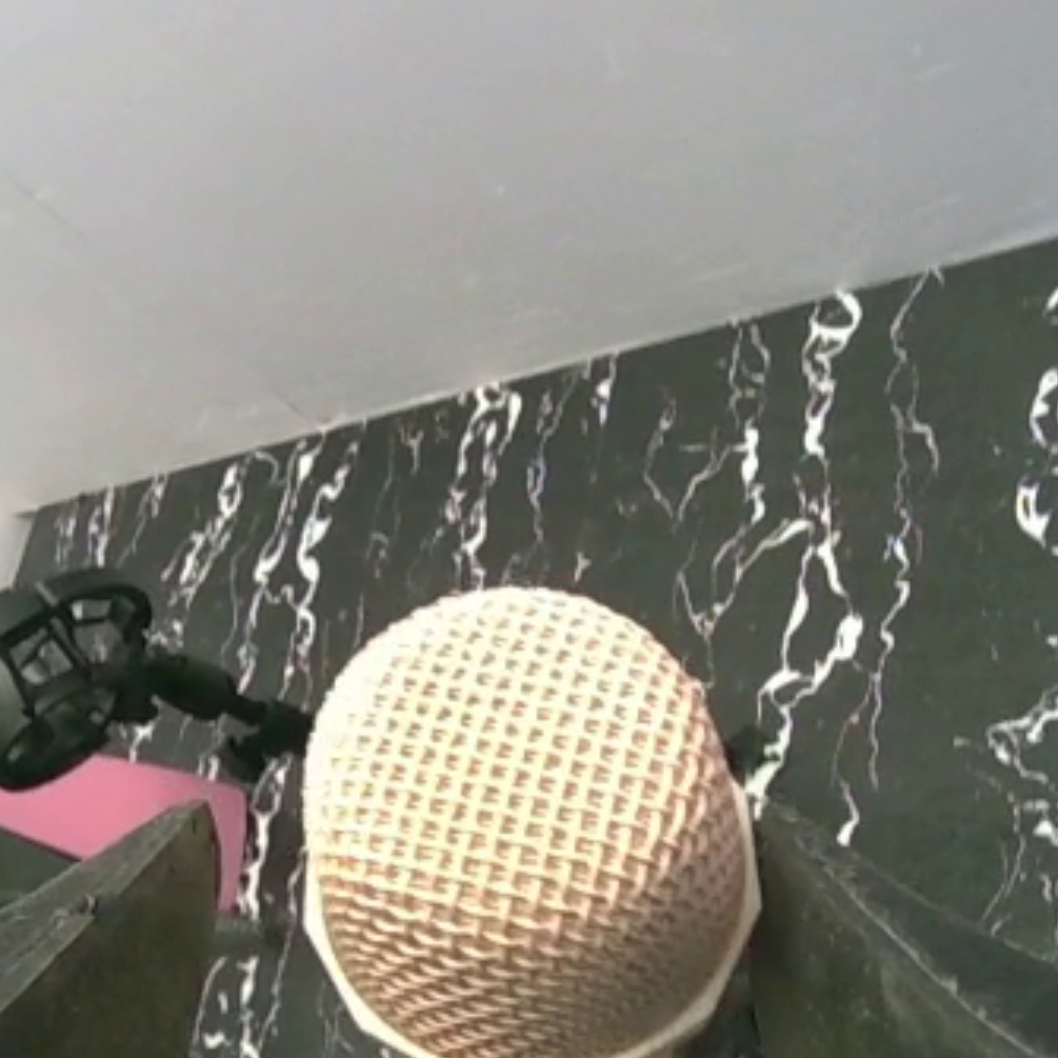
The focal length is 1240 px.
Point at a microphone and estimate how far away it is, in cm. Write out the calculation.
Pixel: (532, 885)
Edge pixels: (383, 1041), (721, 752)
Apparent size = √((721 − 383)² + (1041 − 752)²) = 445 px
Physical size ≈ 4.4 cm
Distance from the camera = focal length × physical size ÷ apparent size = 1240 × 4.4 ÷ 445 = 12.3 cm
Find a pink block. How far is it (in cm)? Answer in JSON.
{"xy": [90, 806], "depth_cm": 67.3}
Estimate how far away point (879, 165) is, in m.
0.535
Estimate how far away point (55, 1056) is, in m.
0.095
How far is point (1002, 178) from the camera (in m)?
0.526
